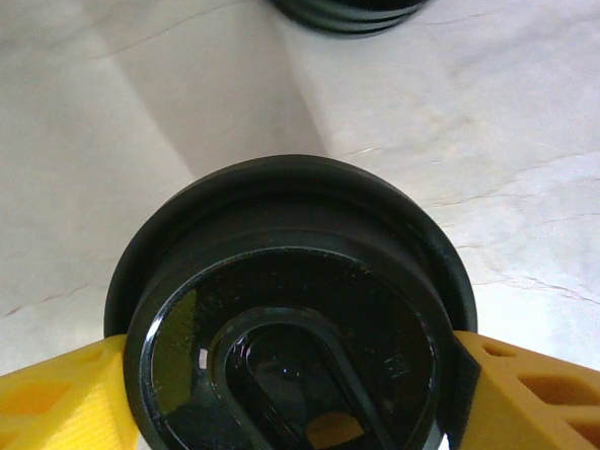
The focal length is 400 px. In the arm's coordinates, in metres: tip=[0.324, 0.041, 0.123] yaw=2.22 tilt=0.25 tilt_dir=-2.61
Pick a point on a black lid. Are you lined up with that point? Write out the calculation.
Black lid: pixel (287, 308)
Going straight down, the gripper lands at: (293, 358)
Offset right in the image ~ -0.001 m
Offset up in the image ~ 0.018 m
Image right, in the arm's axes = (cos(yaw), sin(yaw)) = (cos(2.22), sin(2.22)) = (-0.605, 0.797)
Image up, in the arm's axes = (-sin(yaw), cos(yaw)) = (-0.797, -0.605)
Move = offset right * image right + offset up * image up = -0.001 * (-0.605, 0.797) + 0.018 * (-0.797, -0.605) = (-0.014, -0.012) m
Goal = tip + move = (0.324, 0.041) + (-0.014, -0.012) = (0.310, 0.029) m
Distance to move = sqrt((-0.014)**2 + (-0.012)**2) = 0.018 m
Lined up (within 0.02 m)? 0.018 < 0.02, so yes
